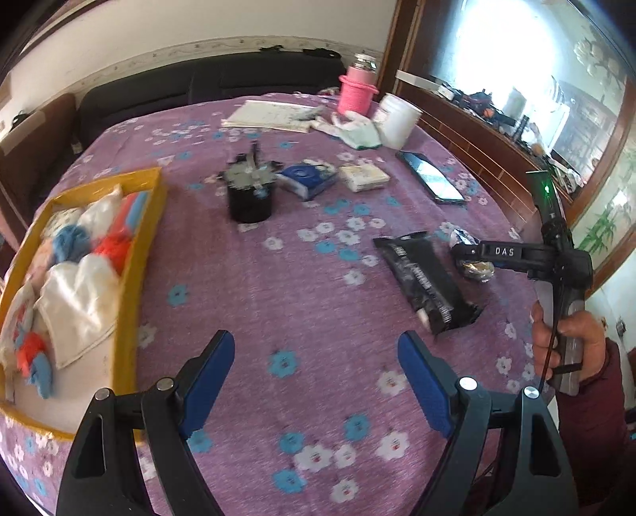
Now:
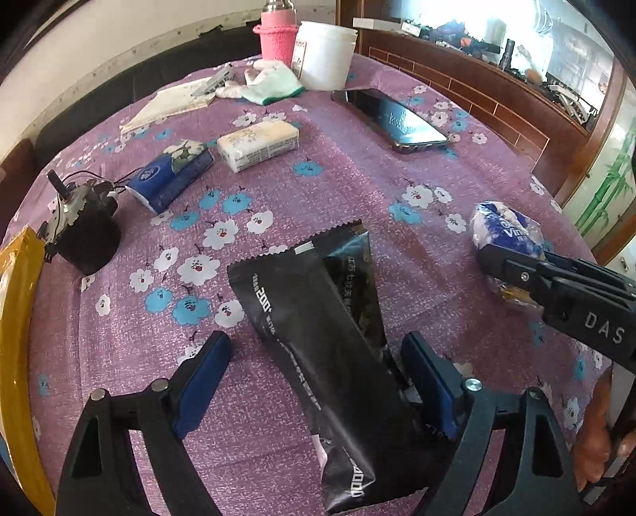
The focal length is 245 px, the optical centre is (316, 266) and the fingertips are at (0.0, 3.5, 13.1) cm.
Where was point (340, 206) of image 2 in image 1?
[412, 225]
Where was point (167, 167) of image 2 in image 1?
[317, 175]
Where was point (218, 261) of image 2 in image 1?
[358, 236]
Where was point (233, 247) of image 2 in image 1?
[364, 231]
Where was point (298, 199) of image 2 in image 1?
[392, 216]
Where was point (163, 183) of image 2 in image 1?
[316, 184]
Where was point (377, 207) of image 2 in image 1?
[429, 229]
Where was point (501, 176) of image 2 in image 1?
[492, 225]
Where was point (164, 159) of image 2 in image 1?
[310, 168]
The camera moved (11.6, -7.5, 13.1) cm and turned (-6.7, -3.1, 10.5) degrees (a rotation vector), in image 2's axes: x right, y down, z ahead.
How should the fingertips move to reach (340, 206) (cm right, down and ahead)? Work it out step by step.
Same point in image 1: (412, 225)
Lens distortion: too large to triangulate
Estimated depth: about 16.5 cm
Right of the camera = (x - centre x) * depth / focal length = (340 - 316) * 16.5 / 245 = 1.6 cm
Down from the camera = (y - centre y) * depth / focal length = (206 - 266) * 16.5 / 245 = -4.0 cm
From the fingertips = (right, down, depth) - fingertips = (1.6, -4.0, 16.5) - (0.0, 3.5, 13.1) = (1.6, -7.5, 3.4) cm
Between the fingers? no
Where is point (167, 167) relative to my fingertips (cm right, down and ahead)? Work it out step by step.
Same point in image 1: (317, 175)
Lens distortion: too large to triangulate
Estimated depth: about 16.3 cm
Right of the camera: about -12.3 cm
Down from the camera: about -8.2 cm
From the fingertips = (right, down, depth) - fingertips = (-12.3, -8.2, 16.3) - (0.0, 3.5, 13.1) = (-12.3, -11.7, 3.2) cm
Between the fingers? no
